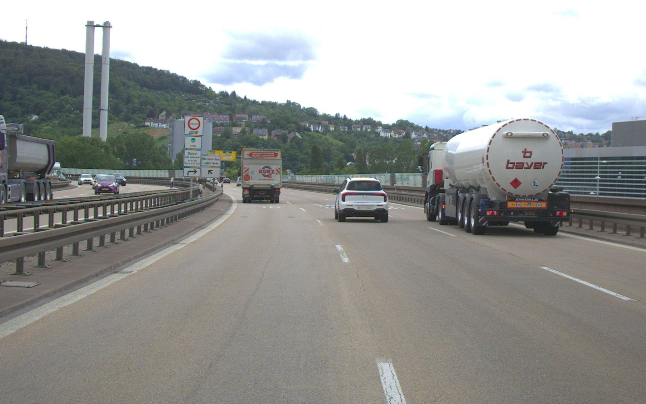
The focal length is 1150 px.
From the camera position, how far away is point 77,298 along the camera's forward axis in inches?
578

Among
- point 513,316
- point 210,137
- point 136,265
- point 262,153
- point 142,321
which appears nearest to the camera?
point 142,321

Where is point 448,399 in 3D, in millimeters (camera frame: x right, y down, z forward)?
(909, 1427, 8217)

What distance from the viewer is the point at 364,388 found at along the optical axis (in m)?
8.63

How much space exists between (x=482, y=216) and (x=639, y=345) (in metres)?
23.4

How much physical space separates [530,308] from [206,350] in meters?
5.34

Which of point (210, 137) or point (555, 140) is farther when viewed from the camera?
point (210, 137)

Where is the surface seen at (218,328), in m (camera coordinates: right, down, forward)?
(-1.06, 1.34, 11.94)

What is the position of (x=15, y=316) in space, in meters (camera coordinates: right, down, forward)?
(-3.35, 1.29, 12.65)

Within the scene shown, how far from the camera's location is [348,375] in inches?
362

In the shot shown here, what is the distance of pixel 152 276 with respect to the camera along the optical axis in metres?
18.1

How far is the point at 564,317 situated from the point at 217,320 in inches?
159

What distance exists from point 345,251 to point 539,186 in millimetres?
8910

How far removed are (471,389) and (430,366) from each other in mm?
1090

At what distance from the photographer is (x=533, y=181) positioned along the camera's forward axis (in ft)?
105

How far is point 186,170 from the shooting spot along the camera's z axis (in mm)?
49234

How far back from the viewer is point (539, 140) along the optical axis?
104ft

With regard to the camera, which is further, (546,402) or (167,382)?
(167,382)

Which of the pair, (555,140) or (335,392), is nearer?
(335,392)

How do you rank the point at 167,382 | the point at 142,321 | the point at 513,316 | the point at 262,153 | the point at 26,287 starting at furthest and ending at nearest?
the point at 262,153, the point at 26,287, the point at 513,316, the point at 142,321, the point at 167,382

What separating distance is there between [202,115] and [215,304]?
37730mm

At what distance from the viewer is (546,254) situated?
25.3 m

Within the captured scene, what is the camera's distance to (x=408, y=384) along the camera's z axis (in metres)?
8.83
